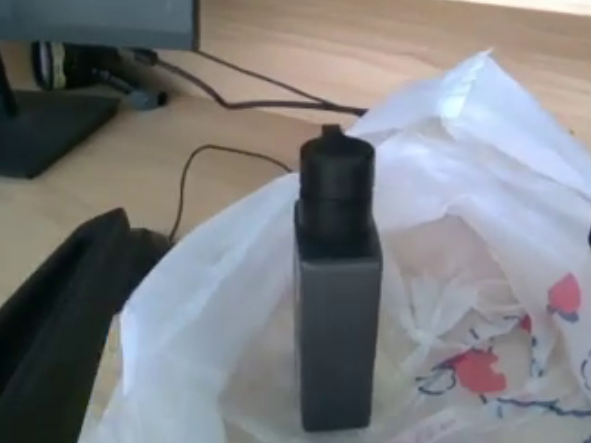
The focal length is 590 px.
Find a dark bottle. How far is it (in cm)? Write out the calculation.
Location: (335, 232)
Endpoints: (295, 278), (380, 278)
Apparent size = 380 − 295 = 85 px
Actual size ≈ 3.0 cm
Distance = focal length × actual size / apparent size = 590 × 3.0 / 85 = 20.8 cm
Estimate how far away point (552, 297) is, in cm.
33.1
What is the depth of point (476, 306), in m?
0.34
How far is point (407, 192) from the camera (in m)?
0.35
